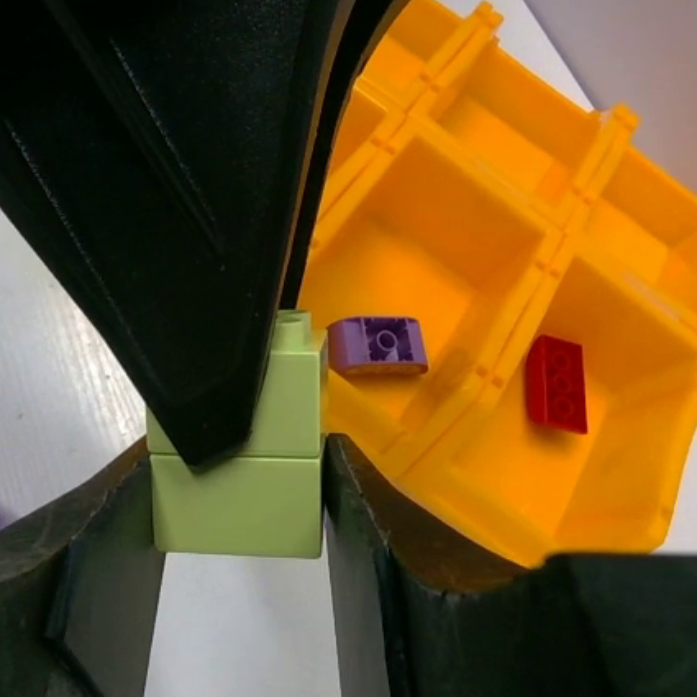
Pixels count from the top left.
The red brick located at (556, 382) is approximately 1.5 in in width.
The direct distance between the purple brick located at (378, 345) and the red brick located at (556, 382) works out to 5.1 in.
